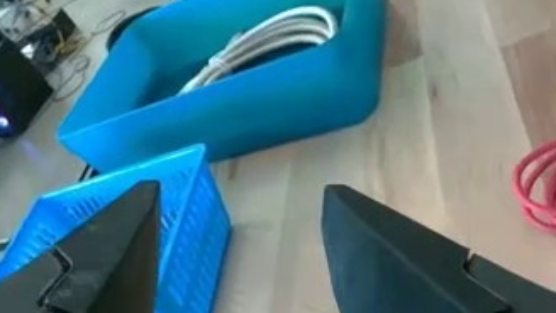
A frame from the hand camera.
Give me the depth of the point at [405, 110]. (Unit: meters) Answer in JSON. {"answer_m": 0.35}
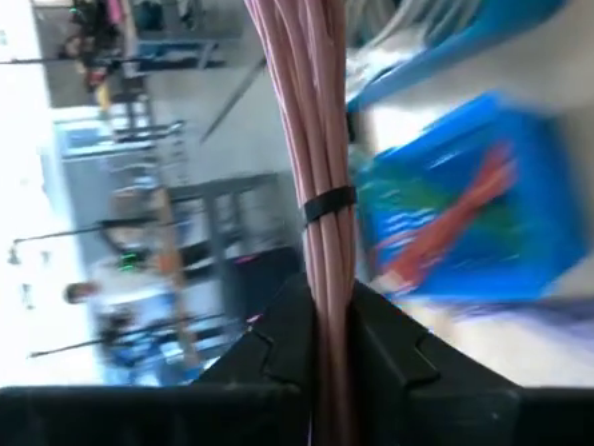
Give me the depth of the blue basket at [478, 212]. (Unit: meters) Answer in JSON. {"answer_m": 0.28}
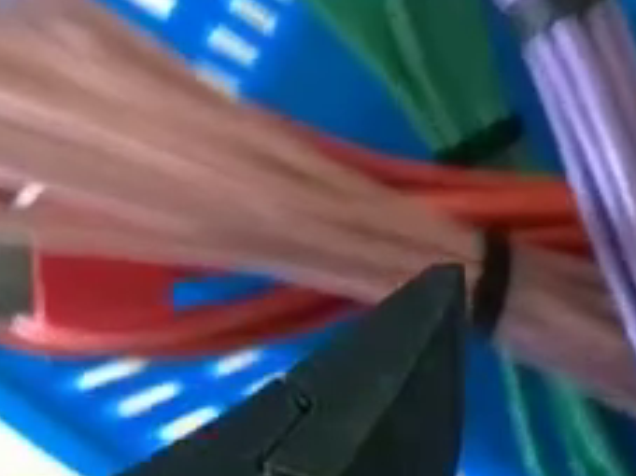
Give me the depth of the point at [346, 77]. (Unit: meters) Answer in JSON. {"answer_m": 0.16}
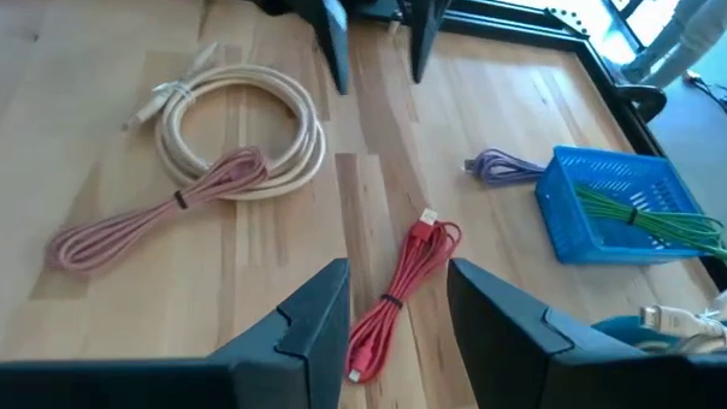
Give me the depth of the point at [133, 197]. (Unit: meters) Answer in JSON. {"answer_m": 0.30}
